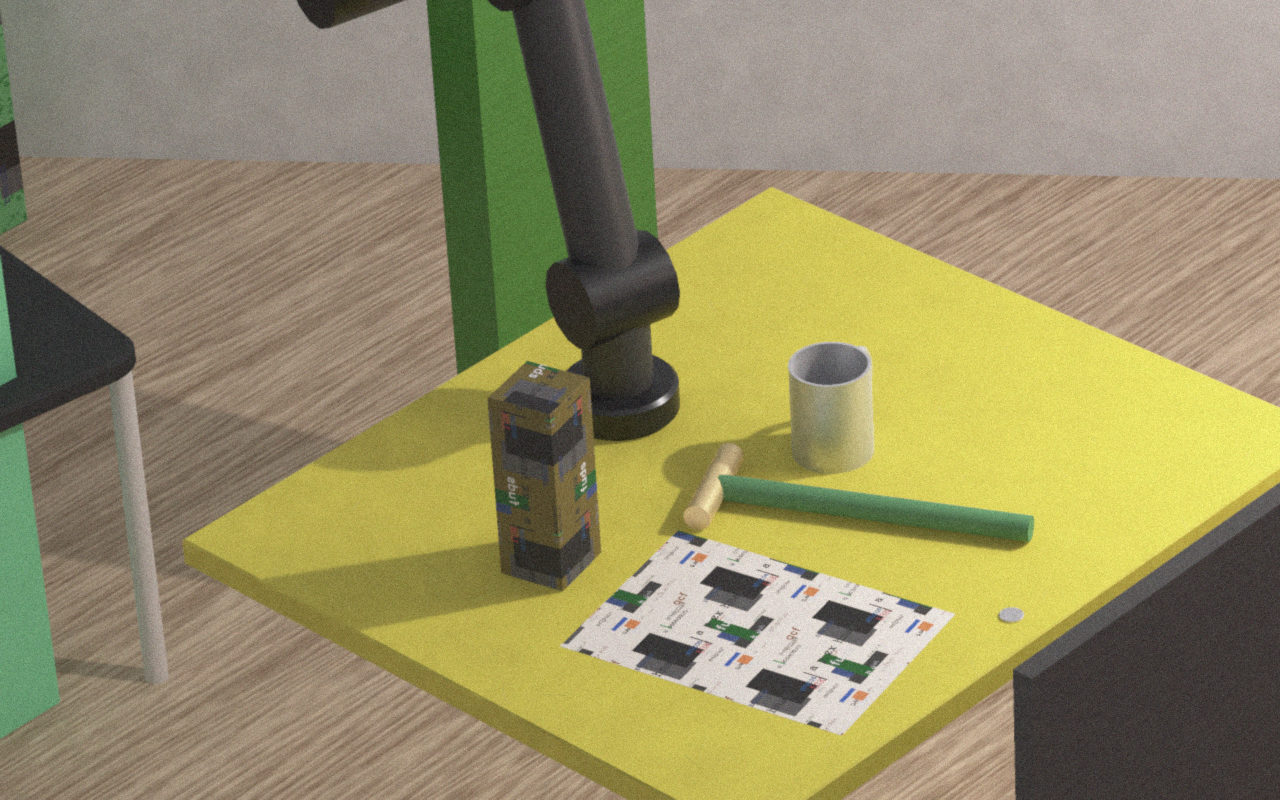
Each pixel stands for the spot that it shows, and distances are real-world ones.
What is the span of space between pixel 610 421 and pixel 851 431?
24.0cm

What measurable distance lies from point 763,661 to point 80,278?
248.3 cm

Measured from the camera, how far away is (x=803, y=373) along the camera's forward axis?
5355 millimetres

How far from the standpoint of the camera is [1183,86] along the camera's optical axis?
738.3 cm

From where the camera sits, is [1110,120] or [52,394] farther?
[1110,120]

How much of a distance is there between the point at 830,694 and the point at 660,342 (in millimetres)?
621

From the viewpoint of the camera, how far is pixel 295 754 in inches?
255.14

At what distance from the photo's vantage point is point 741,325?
5.569 m

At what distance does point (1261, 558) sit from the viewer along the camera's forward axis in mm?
4679

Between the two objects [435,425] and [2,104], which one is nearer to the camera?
[435,425]

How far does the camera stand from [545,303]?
254.74 inches

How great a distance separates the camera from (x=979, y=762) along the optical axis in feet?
20.997

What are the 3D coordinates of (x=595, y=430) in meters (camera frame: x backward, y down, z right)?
(-5.401, 0.029, -0.043)

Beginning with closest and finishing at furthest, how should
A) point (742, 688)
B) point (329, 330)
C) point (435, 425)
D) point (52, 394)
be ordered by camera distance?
1. point (742, 688)
2. point (435, 425)
3. point (52, 394)
4. point (329, 330)

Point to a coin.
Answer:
[1011,615]

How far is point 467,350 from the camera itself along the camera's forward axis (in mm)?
6482

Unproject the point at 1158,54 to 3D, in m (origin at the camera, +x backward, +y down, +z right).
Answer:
(-7.361, -0.454, 0.681)

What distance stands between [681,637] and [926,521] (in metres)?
0.276
